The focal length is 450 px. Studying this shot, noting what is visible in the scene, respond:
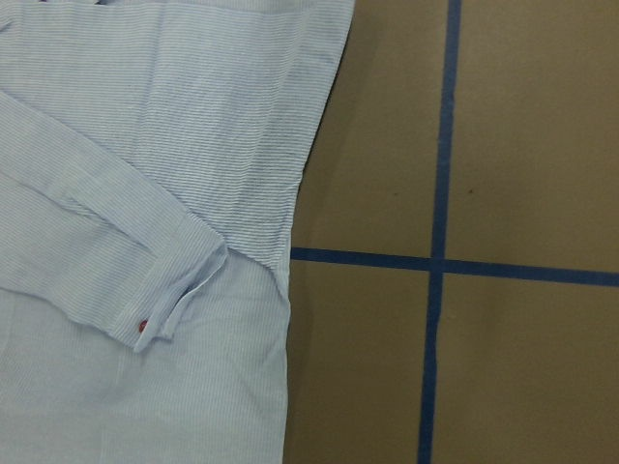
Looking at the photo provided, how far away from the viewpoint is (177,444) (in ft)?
1.137

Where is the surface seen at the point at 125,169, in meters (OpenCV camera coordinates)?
(-0.156, -0.051, 0.375)

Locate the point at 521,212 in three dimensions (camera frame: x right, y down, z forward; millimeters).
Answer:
(152, -13, 322)

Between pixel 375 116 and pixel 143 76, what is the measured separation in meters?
0.203

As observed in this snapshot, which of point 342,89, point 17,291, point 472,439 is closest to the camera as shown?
point 472,439

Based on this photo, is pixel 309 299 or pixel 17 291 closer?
pixel 309 299

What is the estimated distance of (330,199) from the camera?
1.141 ft

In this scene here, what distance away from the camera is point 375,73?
35.1 centimetres

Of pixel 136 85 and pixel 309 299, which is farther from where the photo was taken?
pixel 136 85

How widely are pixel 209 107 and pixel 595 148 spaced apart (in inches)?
11.60

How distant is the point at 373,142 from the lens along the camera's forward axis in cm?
34.6

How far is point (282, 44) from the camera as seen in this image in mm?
361

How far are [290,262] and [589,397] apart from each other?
0.748 feet

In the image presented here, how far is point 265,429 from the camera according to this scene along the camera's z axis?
1.104 ft

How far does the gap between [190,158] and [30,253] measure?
16.3 centimetres

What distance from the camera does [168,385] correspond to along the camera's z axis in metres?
0.350

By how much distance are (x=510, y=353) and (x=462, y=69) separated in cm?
21.2

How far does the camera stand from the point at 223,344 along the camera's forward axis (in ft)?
1.140

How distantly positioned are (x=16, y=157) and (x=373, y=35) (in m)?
0.327

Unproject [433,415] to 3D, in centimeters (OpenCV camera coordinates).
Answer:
(8.8, 13.2, 31.9)

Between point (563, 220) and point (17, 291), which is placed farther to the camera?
point (17, 291)

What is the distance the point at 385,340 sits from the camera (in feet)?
1.082

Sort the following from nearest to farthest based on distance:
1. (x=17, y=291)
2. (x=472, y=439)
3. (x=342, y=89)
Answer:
(x=472, y=439) < (x=342, y=89) < (x=17, y=291)
